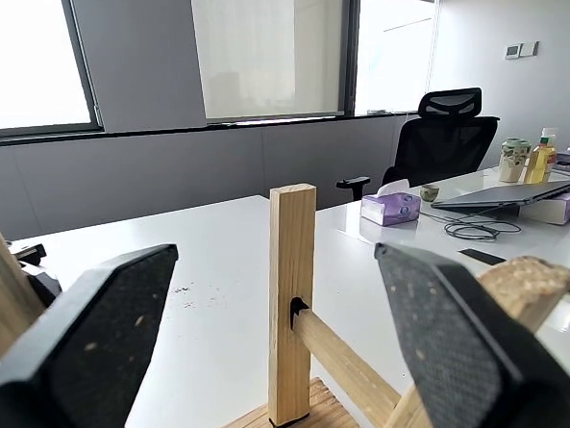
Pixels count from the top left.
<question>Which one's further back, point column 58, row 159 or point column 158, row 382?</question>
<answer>point column 58, row 159</answer>
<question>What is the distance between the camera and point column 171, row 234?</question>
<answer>0.74 metres</answer>
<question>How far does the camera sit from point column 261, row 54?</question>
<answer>1.67 metres</answer>
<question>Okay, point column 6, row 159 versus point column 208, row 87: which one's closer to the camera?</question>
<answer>point column 6, row 159</answer>
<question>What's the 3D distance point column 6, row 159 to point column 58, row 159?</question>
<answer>0.17 metres</answer>
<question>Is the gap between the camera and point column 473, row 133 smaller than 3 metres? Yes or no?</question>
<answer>yes</answer>
